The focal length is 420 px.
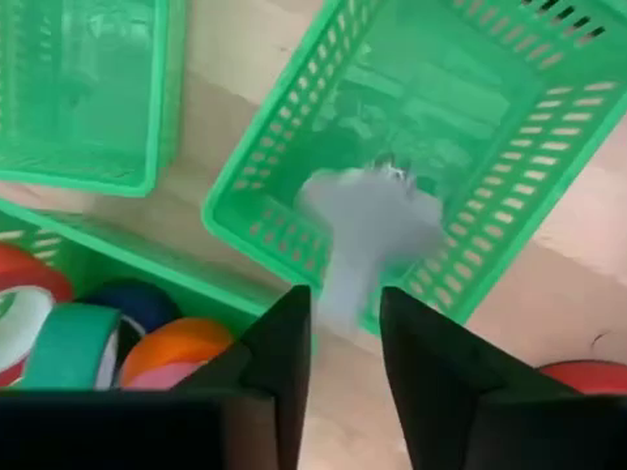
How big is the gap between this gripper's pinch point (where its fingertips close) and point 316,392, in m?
0.149

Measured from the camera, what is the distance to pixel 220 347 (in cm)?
19.2

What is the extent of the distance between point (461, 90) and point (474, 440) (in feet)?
0.618

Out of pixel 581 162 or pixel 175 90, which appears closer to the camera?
pixel 581 162

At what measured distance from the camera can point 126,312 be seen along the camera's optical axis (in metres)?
0.203

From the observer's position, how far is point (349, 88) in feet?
0.690

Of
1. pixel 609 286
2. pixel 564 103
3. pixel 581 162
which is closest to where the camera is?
pixel 581 162

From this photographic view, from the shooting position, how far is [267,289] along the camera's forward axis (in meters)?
0.229

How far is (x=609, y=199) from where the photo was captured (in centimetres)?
21.7

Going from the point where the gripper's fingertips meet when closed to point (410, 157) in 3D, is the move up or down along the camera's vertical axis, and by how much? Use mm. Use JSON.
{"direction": "up", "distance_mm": 58}

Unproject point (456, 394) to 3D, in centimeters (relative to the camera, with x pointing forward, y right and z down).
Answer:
(6.3, 2.1, 2.4)

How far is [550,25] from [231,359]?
0.639 feet

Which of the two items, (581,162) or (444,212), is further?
(444,212)

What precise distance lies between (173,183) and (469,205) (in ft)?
0.504

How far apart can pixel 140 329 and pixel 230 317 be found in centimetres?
4.7

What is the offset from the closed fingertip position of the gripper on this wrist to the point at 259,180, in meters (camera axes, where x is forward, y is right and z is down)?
(0.093, -0.036, -0.044)

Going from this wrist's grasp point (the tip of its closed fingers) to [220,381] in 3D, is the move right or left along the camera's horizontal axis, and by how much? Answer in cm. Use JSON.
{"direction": "left", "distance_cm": 2.3}

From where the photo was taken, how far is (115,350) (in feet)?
0.619

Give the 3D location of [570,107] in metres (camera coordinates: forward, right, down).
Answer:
(0.189, 0.115, -0.057)

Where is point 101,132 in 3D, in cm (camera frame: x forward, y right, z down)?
(21.6, -10.9, -5.3)

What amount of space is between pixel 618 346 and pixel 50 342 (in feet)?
0.916

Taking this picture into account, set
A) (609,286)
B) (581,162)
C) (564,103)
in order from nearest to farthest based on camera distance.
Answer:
(581,162) < (564,103) < (609,286)

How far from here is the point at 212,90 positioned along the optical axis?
212 mm

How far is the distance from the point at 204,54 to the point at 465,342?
19.2 centimetres

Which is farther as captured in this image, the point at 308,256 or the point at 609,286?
the point at 609,286

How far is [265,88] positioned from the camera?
0.212 metres

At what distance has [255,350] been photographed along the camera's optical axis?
0.070 metres
